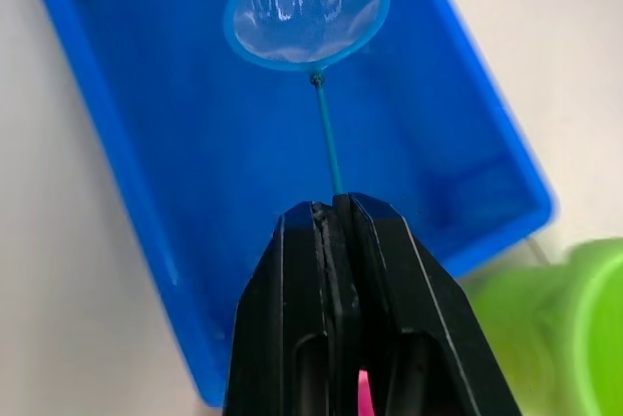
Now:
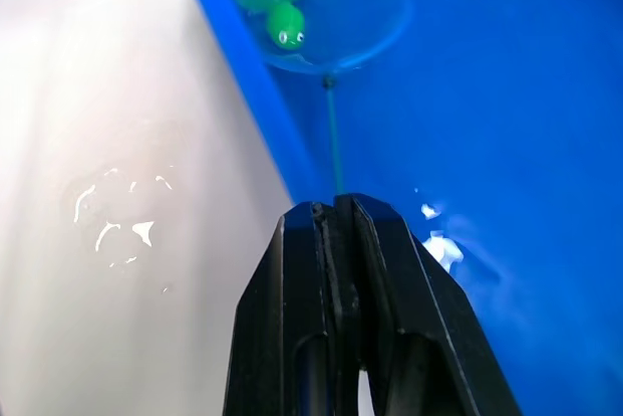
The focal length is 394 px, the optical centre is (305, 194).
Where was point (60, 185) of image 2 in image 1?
out of view
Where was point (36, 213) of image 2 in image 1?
out of view
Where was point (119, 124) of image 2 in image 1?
out of view
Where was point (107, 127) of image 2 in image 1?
out of view
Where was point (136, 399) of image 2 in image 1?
out of view
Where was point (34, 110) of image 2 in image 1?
out of view
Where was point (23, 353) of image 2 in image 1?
out of view
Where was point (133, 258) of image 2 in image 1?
out of view
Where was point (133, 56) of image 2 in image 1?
out of view
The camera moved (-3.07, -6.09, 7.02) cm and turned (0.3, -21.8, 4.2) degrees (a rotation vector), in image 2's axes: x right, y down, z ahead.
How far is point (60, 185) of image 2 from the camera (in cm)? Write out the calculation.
In image 1: out of view, so can't triangulate
Estimated depth ≈ 19.7 cm
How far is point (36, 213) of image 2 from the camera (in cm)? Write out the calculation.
In image 1: out of view, so can't triangulate
Estimated depth ≈ 19.3 cm
